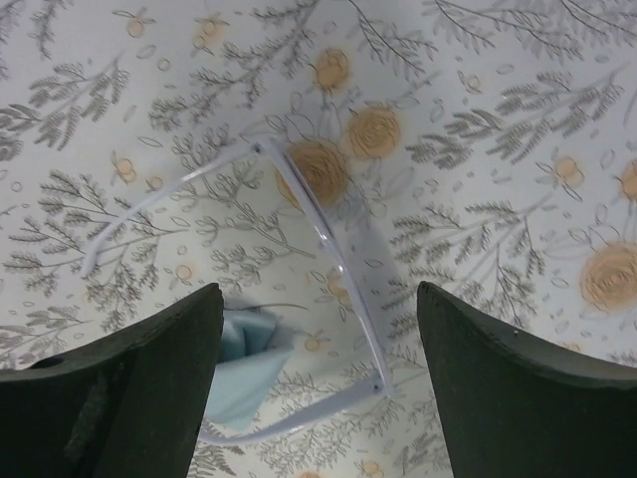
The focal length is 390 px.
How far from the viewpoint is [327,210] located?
0.725 feet

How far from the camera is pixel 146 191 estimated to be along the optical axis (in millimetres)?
225

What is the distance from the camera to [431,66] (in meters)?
0.200

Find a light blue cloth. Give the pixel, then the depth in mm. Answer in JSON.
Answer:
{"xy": [244, 373], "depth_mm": 231}

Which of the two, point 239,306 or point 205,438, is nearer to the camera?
point 239,306

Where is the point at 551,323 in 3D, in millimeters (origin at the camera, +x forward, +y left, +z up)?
(228, -135, -47)

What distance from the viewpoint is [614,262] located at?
217 mm

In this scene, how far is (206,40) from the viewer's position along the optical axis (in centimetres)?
20.4

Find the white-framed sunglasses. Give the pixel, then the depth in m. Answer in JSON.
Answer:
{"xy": [345, 272], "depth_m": 0.228}

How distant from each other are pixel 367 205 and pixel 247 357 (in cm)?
11.5

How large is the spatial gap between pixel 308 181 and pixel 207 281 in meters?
0.086

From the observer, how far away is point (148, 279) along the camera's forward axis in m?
0.238

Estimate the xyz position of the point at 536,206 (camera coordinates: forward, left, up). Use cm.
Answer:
(21.3, -11.8, 2.0)

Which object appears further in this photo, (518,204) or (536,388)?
(518,204)

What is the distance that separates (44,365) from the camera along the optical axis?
0.074m

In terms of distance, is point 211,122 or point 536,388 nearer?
point 536,388

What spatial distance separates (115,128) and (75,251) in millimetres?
80

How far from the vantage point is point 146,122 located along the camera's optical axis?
0.216m

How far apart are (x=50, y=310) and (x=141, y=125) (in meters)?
0.134
